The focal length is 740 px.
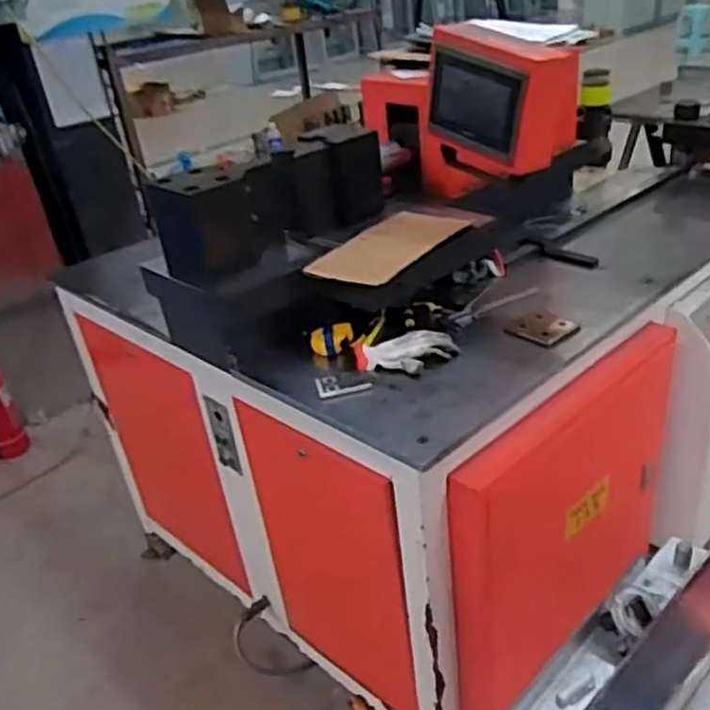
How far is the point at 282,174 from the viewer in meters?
1.478

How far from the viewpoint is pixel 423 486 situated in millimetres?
1116

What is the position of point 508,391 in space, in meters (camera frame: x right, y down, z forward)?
(0.253, 0.061, 1.205)

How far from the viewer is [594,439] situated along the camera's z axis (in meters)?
1.494

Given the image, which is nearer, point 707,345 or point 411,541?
point 411,541

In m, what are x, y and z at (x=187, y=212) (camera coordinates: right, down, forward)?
(-0.292, -0.249, 1.366)

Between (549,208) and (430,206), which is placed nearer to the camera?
(430,206)

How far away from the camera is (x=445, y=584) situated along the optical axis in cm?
123.3

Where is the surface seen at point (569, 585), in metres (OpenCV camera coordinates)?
(0.454, 0.487, 1.514)

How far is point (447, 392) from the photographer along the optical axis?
47.31 inches

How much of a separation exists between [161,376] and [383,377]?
1.031 m

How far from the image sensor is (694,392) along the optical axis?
5.176ft

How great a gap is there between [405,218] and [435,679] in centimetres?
88.9

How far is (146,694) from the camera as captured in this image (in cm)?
183.3

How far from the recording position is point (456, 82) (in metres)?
1.336

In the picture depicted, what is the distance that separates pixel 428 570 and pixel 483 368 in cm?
35.3

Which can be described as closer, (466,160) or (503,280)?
(466,160)

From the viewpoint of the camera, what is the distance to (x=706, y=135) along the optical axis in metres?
2.102

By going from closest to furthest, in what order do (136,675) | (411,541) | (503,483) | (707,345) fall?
(411,541)
(503,483)
(707,345)
(136,675)

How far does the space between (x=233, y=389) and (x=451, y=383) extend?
42.1 cm

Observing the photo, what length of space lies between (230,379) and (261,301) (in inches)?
6.07

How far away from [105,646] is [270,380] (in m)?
1.089

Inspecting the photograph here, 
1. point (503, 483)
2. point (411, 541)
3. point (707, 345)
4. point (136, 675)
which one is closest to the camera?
point (411, 541)
